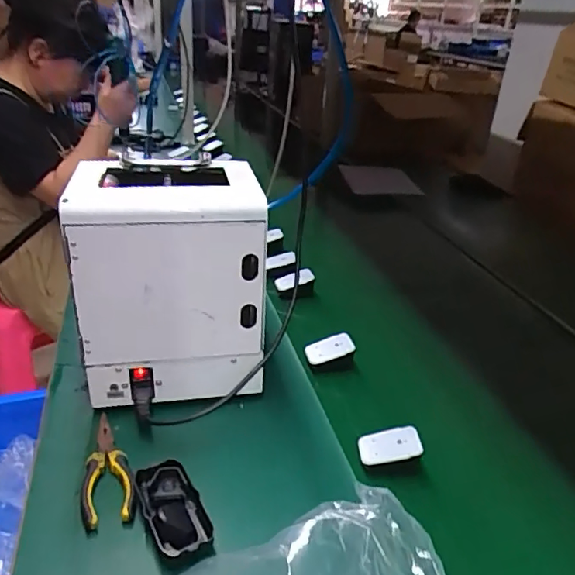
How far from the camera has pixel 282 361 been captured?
0.73 metres

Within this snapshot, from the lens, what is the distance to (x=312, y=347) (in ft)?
2.51

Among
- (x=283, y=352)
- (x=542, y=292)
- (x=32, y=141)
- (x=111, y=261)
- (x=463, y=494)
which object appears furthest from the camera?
(x=542, y=292)

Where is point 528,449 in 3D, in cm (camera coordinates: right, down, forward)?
(57.6, 38.7, 125.2)

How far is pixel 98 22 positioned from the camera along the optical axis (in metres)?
1.10

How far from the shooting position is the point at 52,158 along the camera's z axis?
1.16 metres

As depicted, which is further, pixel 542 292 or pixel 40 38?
pixel 542 292

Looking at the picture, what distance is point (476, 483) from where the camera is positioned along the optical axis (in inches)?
50.58

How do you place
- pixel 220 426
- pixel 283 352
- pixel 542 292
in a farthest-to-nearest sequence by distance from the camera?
pixel 542 292
pixel 283 352
pixel 220 426

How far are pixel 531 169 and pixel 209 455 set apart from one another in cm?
156.9

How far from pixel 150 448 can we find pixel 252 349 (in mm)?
163

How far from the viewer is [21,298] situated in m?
1.31

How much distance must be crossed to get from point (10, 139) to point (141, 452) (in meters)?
0.86

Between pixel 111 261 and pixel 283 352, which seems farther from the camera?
pixel 283 352

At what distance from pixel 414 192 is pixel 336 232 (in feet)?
0.85

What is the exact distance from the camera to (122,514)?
0.51 meters

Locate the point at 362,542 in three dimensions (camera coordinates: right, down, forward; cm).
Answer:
(5.5, 18.9, 38.6)

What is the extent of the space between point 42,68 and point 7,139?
0.627 feet

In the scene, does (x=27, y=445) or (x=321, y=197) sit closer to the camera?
(x=27, y=445)

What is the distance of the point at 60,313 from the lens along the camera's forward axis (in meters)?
1.25

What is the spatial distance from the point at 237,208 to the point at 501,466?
3.378 ft

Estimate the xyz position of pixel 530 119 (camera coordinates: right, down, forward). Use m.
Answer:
(0.858, -0.592, 1.845)

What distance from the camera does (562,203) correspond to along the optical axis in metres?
1.58
